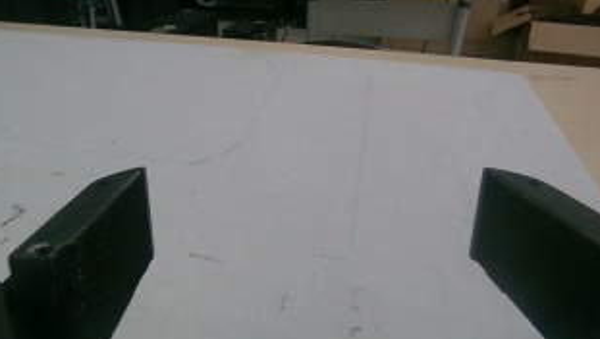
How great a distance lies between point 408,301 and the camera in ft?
0.529

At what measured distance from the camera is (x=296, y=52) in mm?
391

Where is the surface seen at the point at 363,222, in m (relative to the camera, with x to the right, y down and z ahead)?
(0.029, 0.025, 0.197)

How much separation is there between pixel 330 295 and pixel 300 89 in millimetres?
194

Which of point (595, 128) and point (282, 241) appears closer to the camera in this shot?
point (282, 241)

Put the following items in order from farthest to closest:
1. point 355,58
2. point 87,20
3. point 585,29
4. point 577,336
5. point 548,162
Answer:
1. point 87,20
2. point 585,29
3. point 355,58
4. point 548,162
5. point 577,336

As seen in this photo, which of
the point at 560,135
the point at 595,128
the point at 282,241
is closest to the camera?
the point at 282,241

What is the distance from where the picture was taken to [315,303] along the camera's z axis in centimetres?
15.8

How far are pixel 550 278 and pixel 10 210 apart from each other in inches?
8.56

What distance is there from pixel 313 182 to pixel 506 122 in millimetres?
151

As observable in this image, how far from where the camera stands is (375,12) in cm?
166.3

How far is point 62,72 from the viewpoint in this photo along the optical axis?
0.340m

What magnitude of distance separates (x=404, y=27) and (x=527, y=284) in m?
1.739

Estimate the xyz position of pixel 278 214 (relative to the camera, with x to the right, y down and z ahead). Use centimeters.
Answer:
(-1.0, 2.1, 20.0)

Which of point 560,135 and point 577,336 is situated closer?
point 577,336

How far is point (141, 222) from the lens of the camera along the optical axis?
0.308 feet

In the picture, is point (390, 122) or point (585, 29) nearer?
point (390, 122)

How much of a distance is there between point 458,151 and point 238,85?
0.550 ft

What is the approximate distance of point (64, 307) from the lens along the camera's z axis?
0.204 ft

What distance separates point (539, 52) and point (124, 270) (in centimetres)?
209.2

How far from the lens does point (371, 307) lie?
15.8cm

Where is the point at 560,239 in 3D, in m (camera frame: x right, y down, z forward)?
(0.046, 0.012, 0.077)

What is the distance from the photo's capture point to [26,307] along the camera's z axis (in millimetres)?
61
